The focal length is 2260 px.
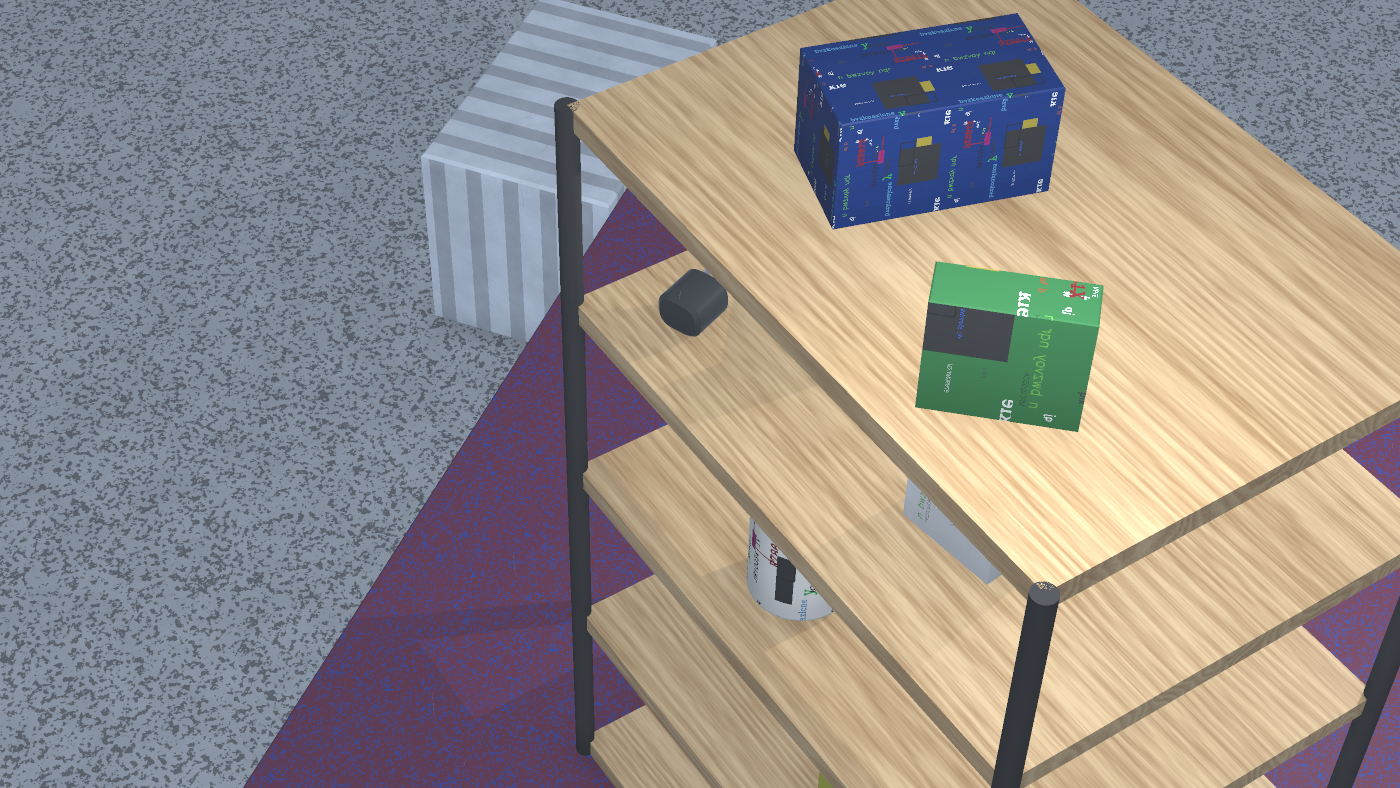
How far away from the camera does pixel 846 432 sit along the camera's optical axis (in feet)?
4.302

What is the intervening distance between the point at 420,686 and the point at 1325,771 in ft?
2.287

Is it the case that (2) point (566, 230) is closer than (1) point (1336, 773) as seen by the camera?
Yes

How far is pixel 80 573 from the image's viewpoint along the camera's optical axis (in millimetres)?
2739

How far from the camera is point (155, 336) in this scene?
3027mm

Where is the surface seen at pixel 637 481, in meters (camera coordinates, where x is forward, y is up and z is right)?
(1.485, -0.058, -0.041)

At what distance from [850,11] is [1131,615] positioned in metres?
0.395

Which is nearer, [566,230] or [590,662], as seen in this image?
[566,230]

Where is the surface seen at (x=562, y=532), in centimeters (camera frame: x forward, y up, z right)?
(187.1, -11.5, -11.4)

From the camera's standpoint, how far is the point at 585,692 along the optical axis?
5.442 feet

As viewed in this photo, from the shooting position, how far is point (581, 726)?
1689 millimetres

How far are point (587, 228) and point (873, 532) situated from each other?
1.622 metres

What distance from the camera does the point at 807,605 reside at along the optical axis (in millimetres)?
1390

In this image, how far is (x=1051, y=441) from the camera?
43.36 inches

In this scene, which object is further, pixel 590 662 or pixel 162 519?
pixel 162 519

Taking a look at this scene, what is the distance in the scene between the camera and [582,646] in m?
1.619

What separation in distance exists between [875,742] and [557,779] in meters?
0.423

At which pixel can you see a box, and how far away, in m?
[926, 119], 1.169 m
